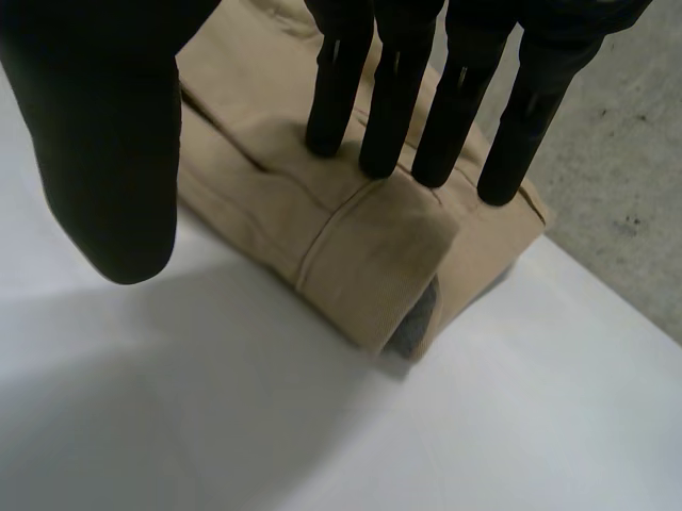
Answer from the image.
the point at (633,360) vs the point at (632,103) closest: the point at (633,360)
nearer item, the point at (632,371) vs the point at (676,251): the point at (632,371)
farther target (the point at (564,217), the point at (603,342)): the point at (564,217)
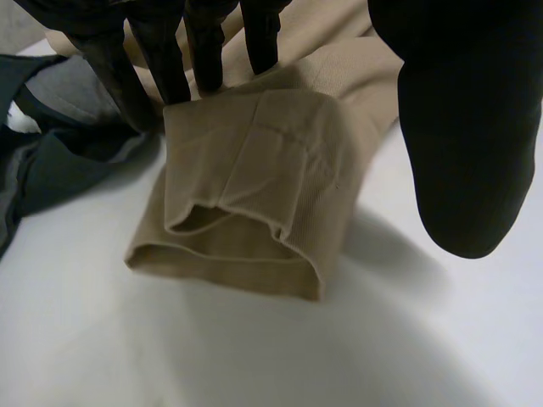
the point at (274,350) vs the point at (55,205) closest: the point at (274,350)
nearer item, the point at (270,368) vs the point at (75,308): the point at (270,368)
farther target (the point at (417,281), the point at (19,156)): the point at (19,156)
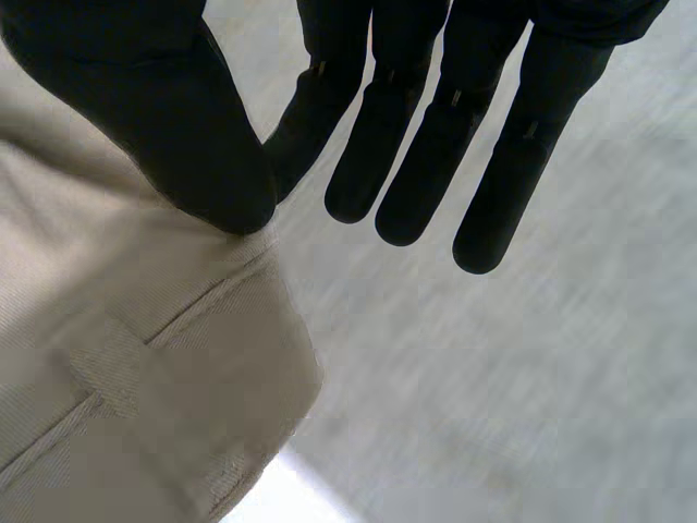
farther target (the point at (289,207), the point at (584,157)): the point at (289,207)
